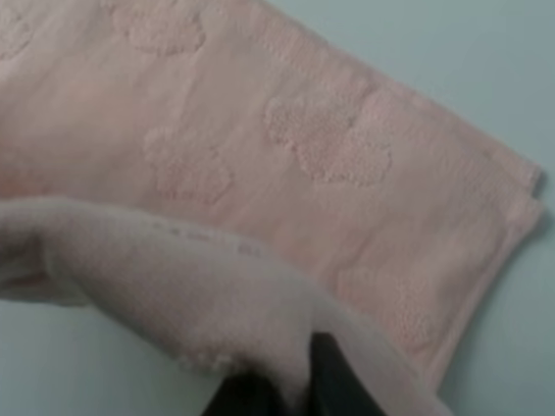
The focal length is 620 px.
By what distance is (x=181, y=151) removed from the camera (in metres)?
0.233

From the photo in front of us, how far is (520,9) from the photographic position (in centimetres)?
26.0

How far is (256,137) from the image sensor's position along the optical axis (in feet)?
0.779

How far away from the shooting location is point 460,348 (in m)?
0.229

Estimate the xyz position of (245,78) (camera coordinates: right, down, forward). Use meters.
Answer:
(-0.013, -0.051, 0.243)

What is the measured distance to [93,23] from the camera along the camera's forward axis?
24.2 centimetres

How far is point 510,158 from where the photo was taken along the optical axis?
24.5 cm

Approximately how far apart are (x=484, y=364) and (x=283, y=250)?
0.272 ft

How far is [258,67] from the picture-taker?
0.244 meters

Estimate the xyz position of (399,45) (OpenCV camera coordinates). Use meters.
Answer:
(0.049, -0.066, 0.253)

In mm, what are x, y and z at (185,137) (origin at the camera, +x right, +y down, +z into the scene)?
(-35, -27, 234)

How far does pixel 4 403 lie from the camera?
21.2 cm

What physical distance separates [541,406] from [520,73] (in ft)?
0.419

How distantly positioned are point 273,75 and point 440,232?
0.088 m

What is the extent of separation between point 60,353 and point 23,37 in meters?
0.120

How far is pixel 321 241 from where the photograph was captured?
23.1 cm

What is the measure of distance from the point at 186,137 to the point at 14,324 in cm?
9.0

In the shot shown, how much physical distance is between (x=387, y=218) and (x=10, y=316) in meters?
0.139
